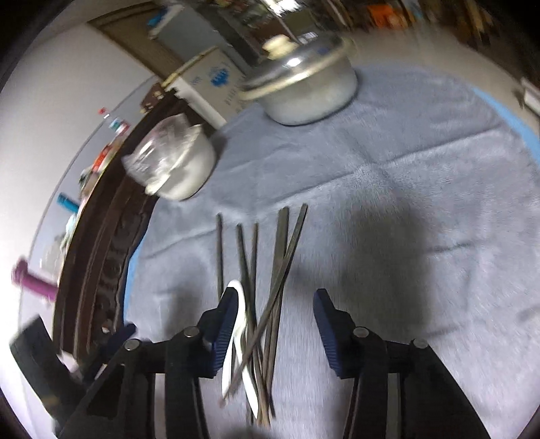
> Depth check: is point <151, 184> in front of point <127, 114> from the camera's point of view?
Yes.
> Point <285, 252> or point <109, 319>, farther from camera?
point <109, 319>
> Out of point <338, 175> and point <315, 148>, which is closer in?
point <338, 175>
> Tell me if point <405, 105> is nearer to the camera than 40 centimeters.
Yes.
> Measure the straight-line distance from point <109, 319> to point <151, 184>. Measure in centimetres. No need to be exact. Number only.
38
